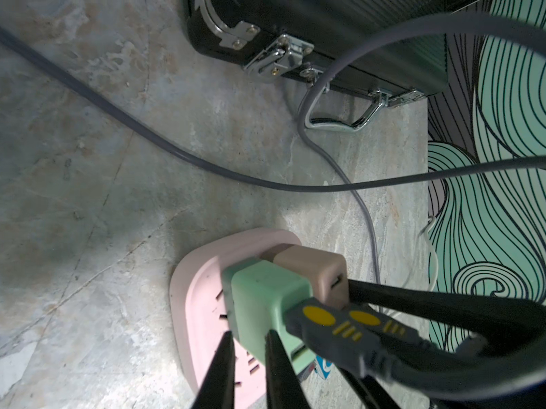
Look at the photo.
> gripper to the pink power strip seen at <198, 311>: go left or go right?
Left
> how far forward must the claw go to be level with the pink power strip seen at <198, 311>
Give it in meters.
Roughly 0.025 meters
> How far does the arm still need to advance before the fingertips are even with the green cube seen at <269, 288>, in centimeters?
Roughly 1.8 centimeters
